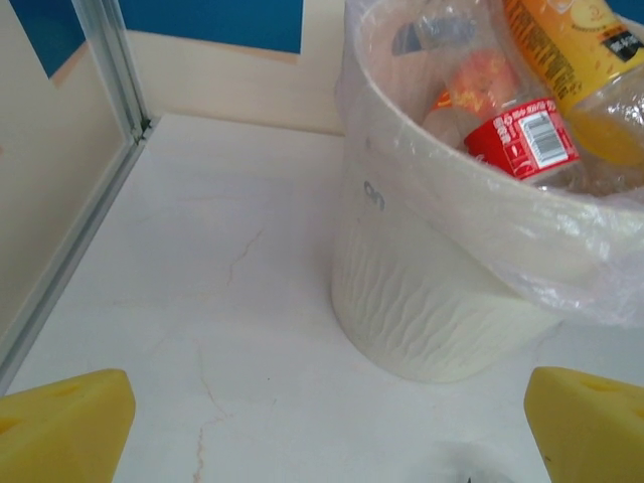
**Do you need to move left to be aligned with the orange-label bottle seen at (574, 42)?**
no

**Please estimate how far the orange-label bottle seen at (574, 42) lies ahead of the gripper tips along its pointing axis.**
approx. 0.230 meters

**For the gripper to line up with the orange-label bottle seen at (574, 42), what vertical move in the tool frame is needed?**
up by 0.078 meters

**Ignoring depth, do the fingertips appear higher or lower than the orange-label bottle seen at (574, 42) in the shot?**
lower

